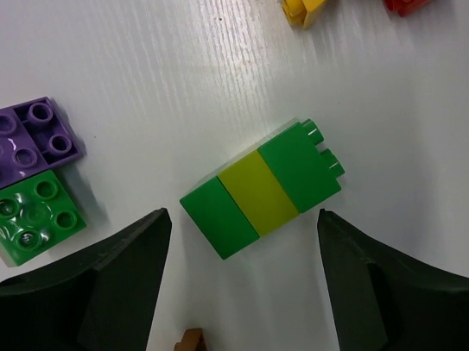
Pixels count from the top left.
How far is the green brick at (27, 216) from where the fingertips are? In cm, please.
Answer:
9.2
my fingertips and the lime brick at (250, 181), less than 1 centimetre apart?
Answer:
No
